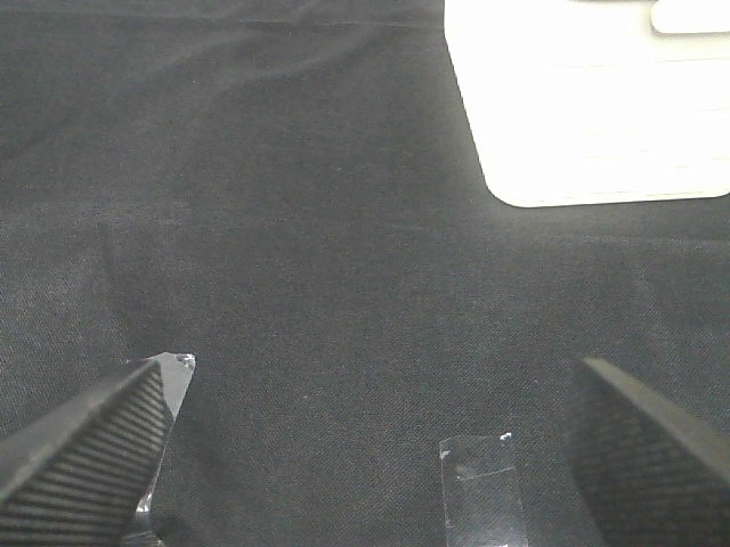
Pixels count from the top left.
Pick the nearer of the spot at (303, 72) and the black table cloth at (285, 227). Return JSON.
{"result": "black table cloth at (285, 227)"}
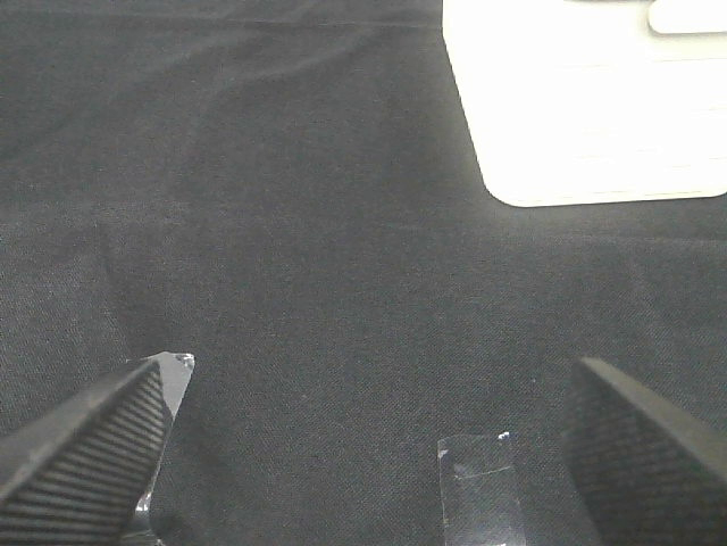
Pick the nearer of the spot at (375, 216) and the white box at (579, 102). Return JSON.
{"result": "white box at (579, 102)"}
